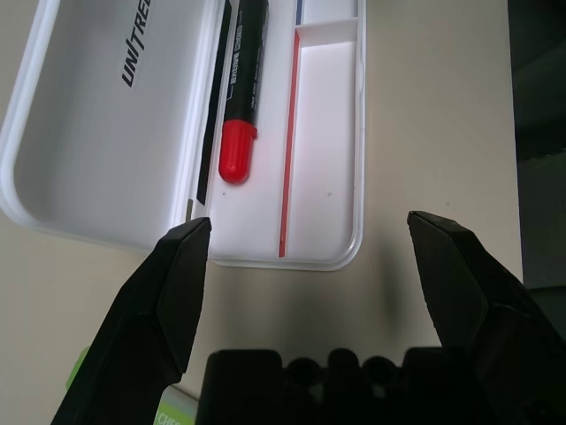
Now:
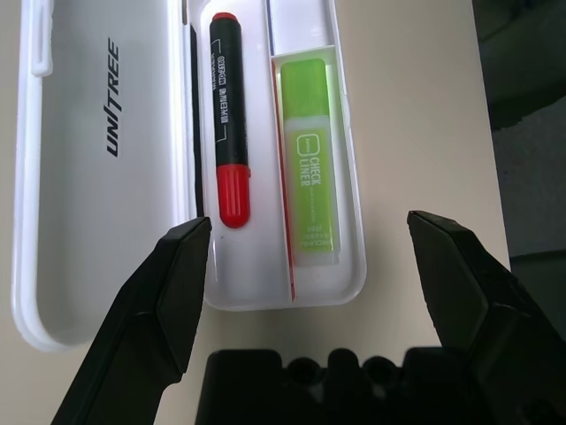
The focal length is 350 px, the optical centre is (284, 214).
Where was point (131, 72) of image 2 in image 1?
[160, 19]
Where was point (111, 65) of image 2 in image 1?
[141, 8]
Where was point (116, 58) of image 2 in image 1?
[147, 4]
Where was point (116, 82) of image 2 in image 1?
[143, 24]
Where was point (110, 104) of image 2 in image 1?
[133, 39]
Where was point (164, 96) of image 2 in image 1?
[188, 53]
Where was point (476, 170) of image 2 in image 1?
[490, 148]
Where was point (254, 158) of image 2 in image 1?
[265, 120]
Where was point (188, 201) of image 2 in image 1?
[196, 152]
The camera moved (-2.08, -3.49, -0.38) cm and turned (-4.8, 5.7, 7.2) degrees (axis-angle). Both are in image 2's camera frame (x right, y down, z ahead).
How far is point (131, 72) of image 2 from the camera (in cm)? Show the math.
Same point in image 1: (160, 19)
Lens distortion: small
With the camera's turn undone = (160, 19) rotated by (4.8, -5.7, -7.2) degrees = (83, -10)
Shift in y = -10 − 72 = -82 px
Pixels from centre = -10 − 214 = -224 px
Depth = (focal length × move down − pixels from centre × move ahead) ÷ shift = (350 × (-3.49) − (-224) × (-0.38)) ÷ (-82) = (-1221.5 − 85.12) ÷ (-82) = -1306.62 ÷ (-82) = 15.9 cm
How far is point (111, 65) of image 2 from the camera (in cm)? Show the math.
Same point in image 1: (141, 8)
Lens distortion: small
With the camera's turn undone = (141, 8) rotated by (4.8, -5.7, -7.2) degrees = (59, -22)
Shift in y = -22 − 65 = -87 px
Pixels from centre = -22 − 214 = -236 px
Depth = (focal length × move down − pixels from centre × move ahead) ÷ shift = (350 × (-3.49) − (-236) × (-0.38)) ÷ (-87) = (-1221.5 − 89.68) ÷ (-87) = -1311.18 ÷ (-87) = 15.1 cm
